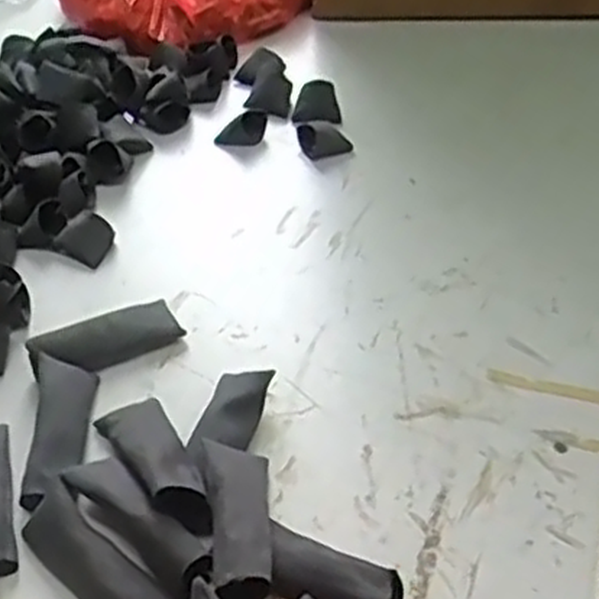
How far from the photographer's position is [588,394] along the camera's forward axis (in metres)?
0.562

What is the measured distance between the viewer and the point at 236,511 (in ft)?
1.493

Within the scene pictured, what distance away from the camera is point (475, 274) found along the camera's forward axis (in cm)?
63.7

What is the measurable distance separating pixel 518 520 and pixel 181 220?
35.5 cm

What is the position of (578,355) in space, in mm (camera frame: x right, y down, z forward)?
(184, 38, 586)

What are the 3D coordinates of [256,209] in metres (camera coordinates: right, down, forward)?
(-0.035, -0.073, 0.700)

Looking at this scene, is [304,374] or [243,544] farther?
[304,374]

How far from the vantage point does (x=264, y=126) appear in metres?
0.760

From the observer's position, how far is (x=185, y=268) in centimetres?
64.9

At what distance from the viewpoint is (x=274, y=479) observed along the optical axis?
51.9 cm

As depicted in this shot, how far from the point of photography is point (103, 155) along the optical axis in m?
0.718

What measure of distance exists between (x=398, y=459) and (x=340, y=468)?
3.6 cm

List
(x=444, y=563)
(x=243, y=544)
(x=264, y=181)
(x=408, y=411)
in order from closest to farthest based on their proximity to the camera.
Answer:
(x=243, y=544) → (x=444, y=563) → (x=408, y=411) → (x=264, y=181)

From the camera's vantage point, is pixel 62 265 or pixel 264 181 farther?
pixel 264 181

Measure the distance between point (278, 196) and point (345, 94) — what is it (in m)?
0.150

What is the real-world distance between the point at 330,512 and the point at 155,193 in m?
0.343

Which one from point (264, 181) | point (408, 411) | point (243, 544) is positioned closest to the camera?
point (243, 544)

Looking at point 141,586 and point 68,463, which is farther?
point 68,463

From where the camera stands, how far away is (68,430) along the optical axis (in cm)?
52.3

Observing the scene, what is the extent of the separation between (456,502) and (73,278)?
0.334 meters

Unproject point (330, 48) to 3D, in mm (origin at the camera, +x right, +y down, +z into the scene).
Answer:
(30, -255, 891)

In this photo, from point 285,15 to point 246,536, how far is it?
621 millimetres

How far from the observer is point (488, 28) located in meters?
0.858
